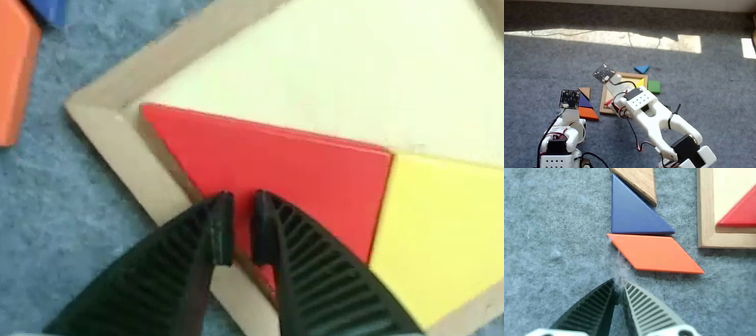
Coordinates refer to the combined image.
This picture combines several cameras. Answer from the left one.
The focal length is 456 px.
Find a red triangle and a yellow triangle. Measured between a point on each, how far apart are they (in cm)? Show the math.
Red triangle: pixel (283, 172), depth ≈ 11.8 cm
Yellow triangle: pixel (464, 224), depth ≈ 12.1 cm
Difference in the image plane ≈ 5.0 cm
Depth difference = 12.1 - 11.8 = 0.3 cm
Straight-line distance = √(difference in the image plane² + depth difference²) = √(5.0² + 0.3²) = 5.0 cm
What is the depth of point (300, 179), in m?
0.118
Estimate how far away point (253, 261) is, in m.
0.111
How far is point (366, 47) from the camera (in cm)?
11.9
